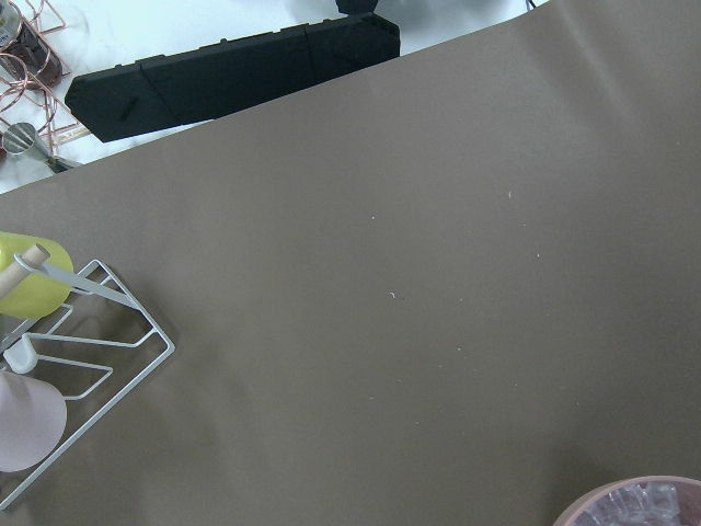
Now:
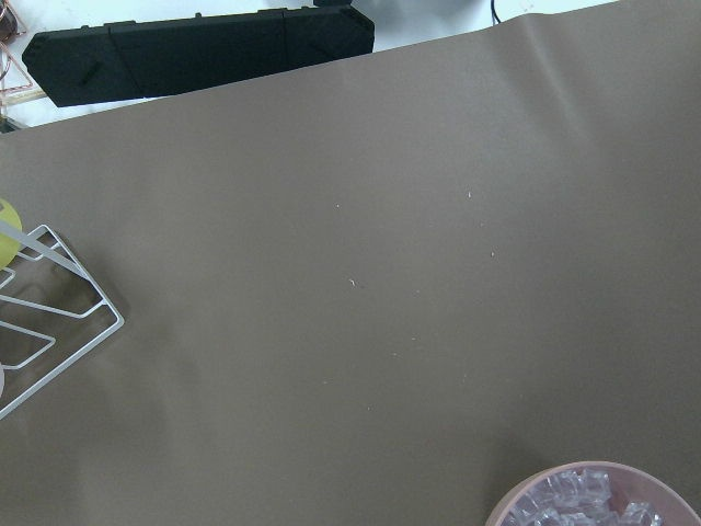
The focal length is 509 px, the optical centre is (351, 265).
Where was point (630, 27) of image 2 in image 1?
out of view
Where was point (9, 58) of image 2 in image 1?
[55, 101]
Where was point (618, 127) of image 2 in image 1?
[669, 107]
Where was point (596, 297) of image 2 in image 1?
[655, 293]
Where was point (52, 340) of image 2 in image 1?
[109, 369]
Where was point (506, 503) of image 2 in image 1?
[566, 518]
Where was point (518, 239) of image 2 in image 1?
[565, 237]
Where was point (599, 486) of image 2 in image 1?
[666, 499]
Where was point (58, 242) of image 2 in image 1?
[109, 275]
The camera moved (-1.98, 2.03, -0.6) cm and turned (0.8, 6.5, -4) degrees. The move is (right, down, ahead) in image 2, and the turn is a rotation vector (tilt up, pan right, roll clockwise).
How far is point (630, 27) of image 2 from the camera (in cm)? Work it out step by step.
Match in image 1: out of view, so can't triangulate
Depth ≈ 64.3 cm
